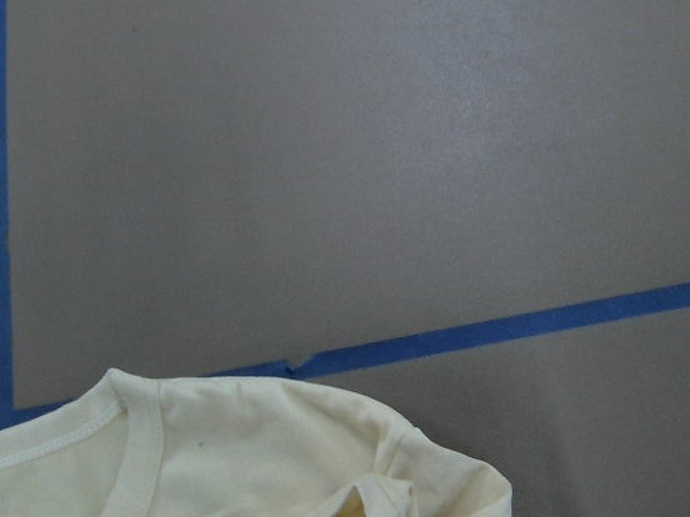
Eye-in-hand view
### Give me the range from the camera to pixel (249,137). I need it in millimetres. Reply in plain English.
From the viewpoint of this photo, pixel (249,137) is 282 millimeters away.

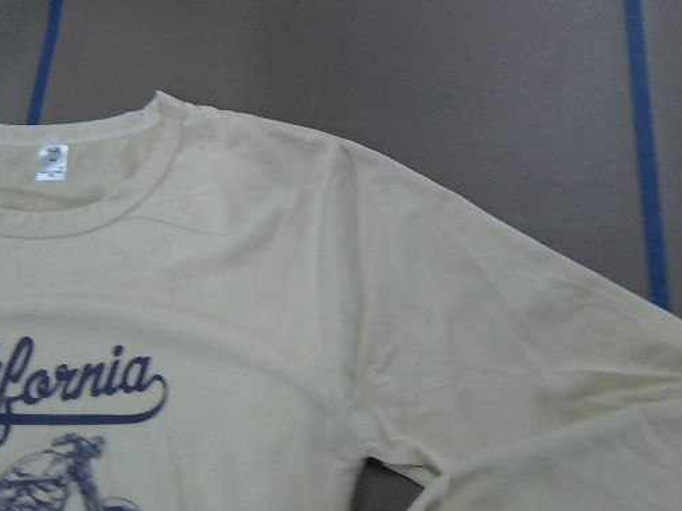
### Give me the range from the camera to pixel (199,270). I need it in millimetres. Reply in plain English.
From the viewpoint of this photo, pixel (199,270) is 385 millimeters away.

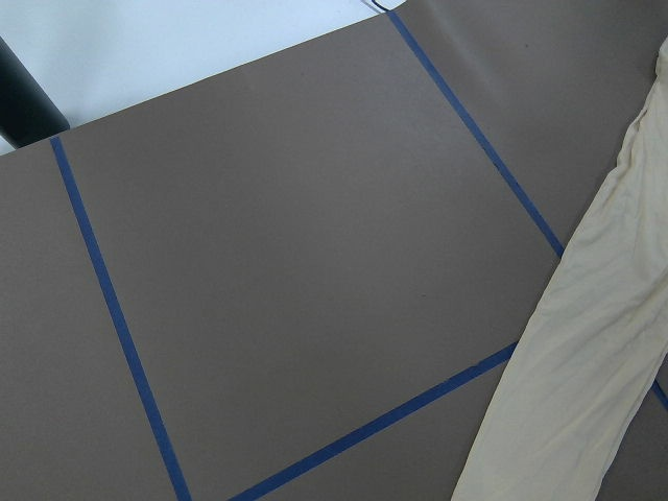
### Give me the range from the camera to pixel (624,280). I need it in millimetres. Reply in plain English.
From the viewpoint of this photo, pixel (624,280) is 463 millimeters away.

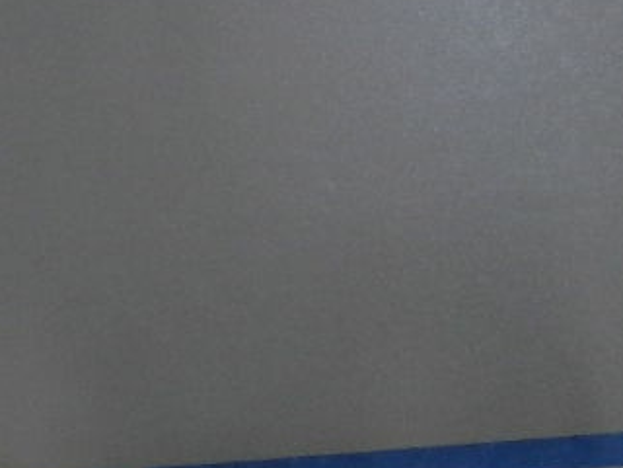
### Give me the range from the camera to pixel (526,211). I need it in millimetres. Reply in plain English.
From the viewpoint of this photo, pixel (526,211) is 289 millimeters away.

